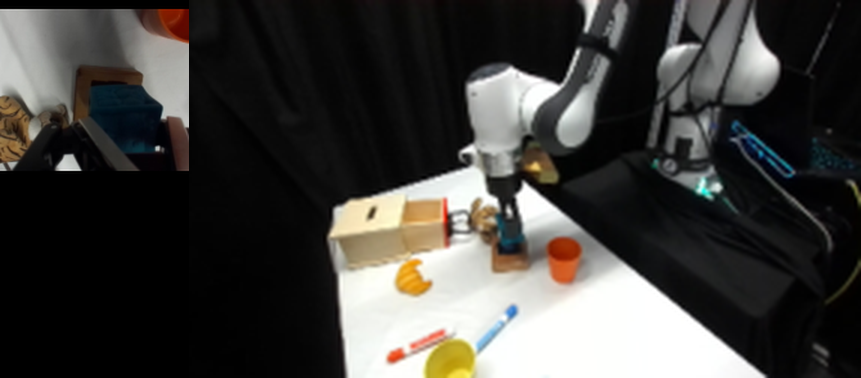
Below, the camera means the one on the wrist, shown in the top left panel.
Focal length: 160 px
From the lens, the wooden block @ (108,77) is about 21 cm away.
Seen from the camera, the surface at (4,152) lies further off than the blue cube @ (123,115) by about 9 cm.
The extra depth of the surface at (171,65) over the surface at (127,112) is 12 cm.
